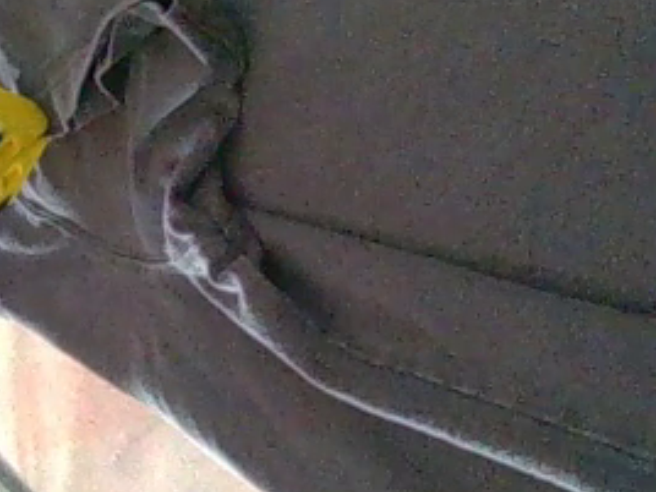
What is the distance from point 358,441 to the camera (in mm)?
293

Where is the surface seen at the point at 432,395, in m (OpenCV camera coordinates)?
(0.027, 0.040, 0.266)

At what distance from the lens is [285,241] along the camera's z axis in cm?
30.9

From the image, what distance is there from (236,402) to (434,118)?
13.5 centimetres

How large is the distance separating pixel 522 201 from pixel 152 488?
0.853 feet

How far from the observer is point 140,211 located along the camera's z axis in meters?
0.361

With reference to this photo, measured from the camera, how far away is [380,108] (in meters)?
0.272

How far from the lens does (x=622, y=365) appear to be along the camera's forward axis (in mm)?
225

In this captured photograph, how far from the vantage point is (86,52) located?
0.337 metres

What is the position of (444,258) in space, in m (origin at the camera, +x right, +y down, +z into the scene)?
(0.030, 0.003, 0.265)

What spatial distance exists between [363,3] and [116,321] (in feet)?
0.646

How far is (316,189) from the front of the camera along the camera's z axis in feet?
0.985

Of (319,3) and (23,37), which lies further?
(23,37)

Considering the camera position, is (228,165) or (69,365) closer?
(228,165)

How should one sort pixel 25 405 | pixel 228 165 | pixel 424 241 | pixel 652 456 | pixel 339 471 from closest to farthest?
pixel 652 456 < pixel 424 241 < pixel 339 471 < pixel 228 165 < pixel 25 405

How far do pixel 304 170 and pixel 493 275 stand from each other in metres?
0.077

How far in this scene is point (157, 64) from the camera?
0.332m

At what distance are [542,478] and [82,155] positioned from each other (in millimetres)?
247

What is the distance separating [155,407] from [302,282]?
0.114 meters

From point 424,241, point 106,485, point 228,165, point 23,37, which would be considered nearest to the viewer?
point 424,241

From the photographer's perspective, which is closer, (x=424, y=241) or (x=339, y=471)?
(x=424, y=241)

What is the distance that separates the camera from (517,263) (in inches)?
9.68

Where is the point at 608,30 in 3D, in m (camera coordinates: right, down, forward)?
(0.059, -0.046, 0.215)
